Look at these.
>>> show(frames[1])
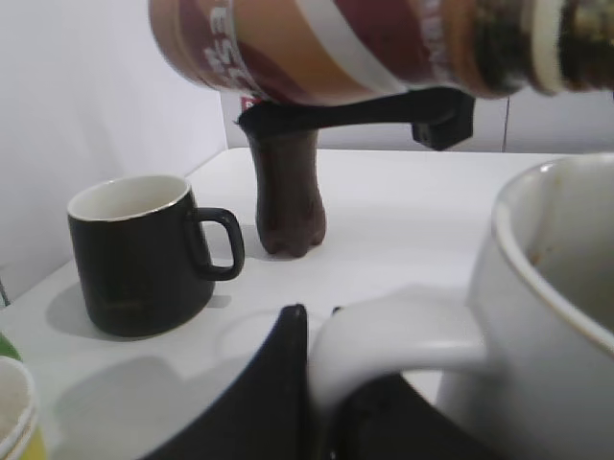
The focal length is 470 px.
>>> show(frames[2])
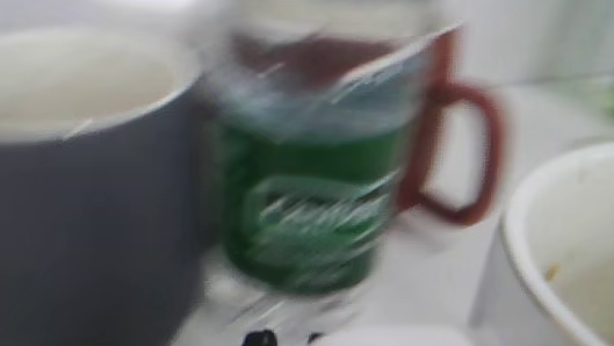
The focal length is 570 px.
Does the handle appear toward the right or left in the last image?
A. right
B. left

A. right

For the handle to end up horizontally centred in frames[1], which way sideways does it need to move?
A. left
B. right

B. right

